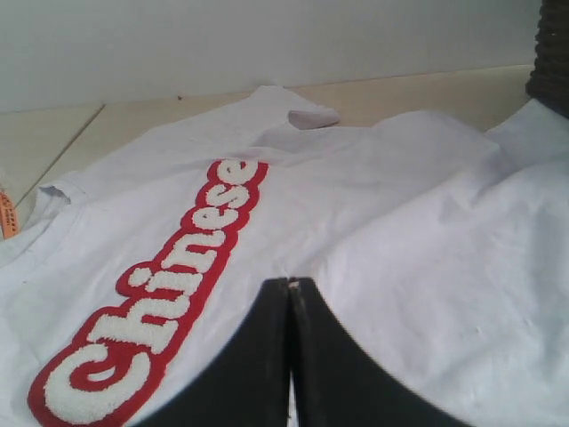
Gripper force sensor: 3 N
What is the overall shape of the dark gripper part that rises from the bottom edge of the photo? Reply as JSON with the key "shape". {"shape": "triangular, narrowing to a blunt tip"}
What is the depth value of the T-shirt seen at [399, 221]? 34.6 cm
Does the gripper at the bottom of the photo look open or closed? It looks closed.
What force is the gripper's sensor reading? The gripper's force sensor reads 3 N.
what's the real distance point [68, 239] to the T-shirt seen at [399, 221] 28.8 cm
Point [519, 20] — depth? 59.0 cm
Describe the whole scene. A white piece of fabric, which looks like a T-shirt, is spread out with some wrinkles over a light tan surface. It has a red patch with white writing on its left side, and a pale wall is behind it. A dark gripper points in from the bottom, and part of a dark object shows at the upper right.
